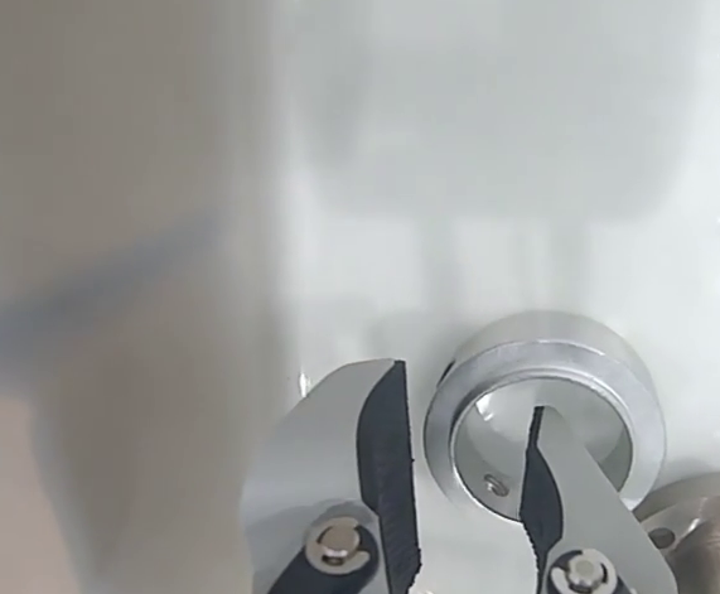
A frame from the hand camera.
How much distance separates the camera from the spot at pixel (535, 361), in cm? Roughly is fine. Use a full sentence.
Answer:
The estimated depth of the spot at pixel (535, 361) from the camera is 12 cm.
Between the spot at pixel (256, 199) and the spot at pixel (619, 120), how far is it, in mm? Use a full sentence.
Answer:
Going straight from the spot at pixel (619, 120) to the spot at pixel (256, 199) covers 68 mm.
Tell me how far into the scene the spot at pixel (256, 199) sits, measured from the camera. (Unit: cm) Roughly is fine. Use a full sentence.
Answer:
The z-distance from the camera to the spot at pixel (256, 199) is 13 cm.
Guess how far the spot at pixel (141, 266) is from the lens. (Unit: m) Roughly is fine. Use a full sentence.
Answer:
The camera is separated from the spot at pixel (141, 266) by 0.10 m.
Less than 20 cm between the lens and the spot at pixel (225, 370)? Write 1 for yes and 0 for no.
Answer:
1
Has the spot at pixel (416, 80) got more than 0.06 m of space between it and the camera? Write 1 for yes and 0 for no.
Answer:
1
